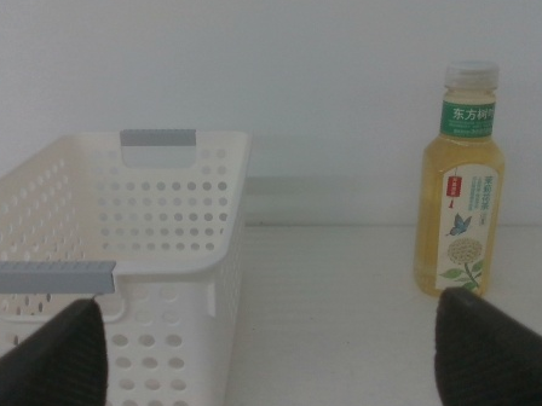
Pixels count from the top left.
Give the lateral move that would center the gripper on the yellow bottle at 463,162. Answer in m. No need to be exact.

Right by 0.17 m.

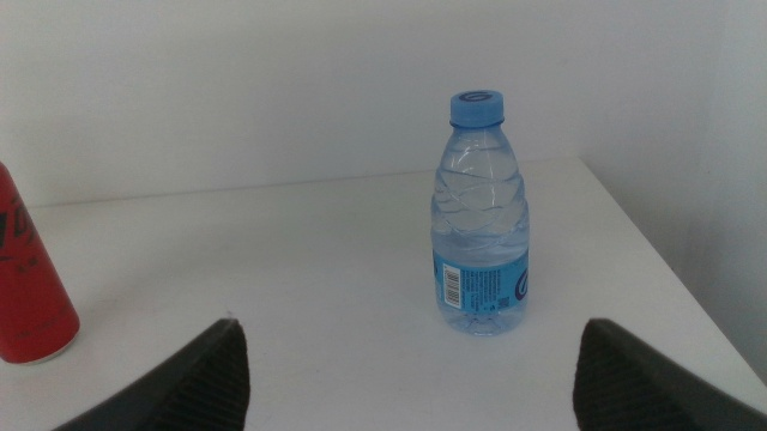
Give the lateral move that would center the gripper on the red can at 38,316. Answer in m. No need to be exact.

Left by 0.26 m.

